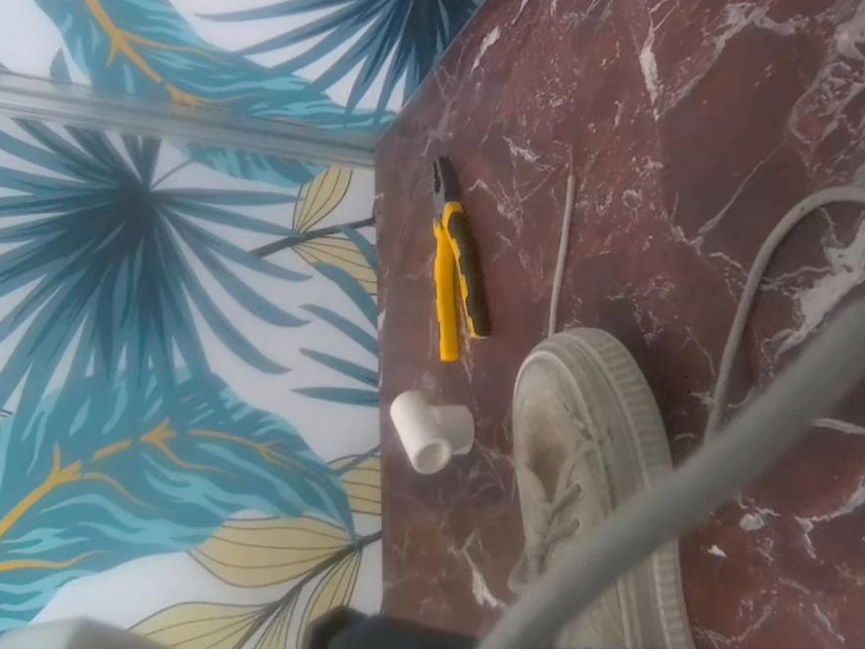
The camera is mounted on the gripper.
Prompt: If I want a cropped picture showing the shoe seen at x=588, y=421 without the white roll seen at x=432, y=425, should I cut from the left or right side?
Response: Left

Prompt: With x increasing rightward, is the step dx from the image centre to the shoe positive?
Response: Yes

Prompt: A robot reported the shoe as the less distant object compared with the white roll. Was that report accurate?
Response: Yes

Prompt: Moving the shoe and the white roll only sideways so that one eclipses the other as seen from the camera, which gets eclipsed, the white roll or the shoe?
Response: The white roll

